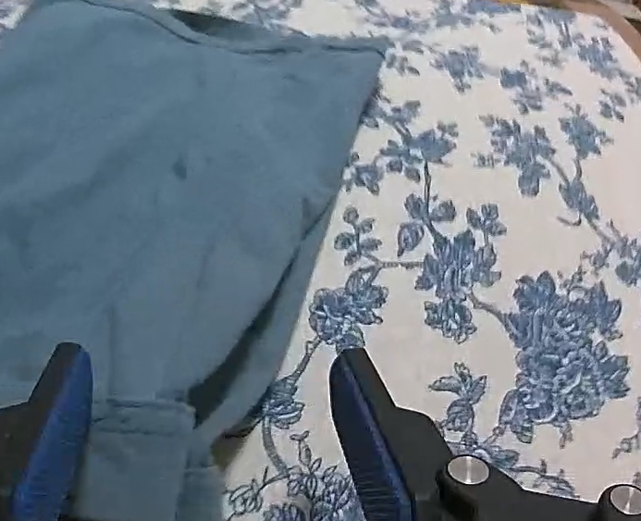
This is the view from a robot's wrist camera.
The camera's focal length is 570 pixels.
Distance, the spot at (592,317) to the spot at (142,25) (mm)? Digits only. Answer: 279
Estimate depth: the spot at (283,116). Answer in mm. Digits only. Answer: 250
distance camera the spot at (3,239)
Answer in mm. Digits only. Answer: 182
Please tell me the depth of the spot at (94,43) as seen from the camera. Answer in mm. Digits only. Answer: 281
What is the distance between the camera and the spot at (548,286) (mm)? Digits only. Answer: 200
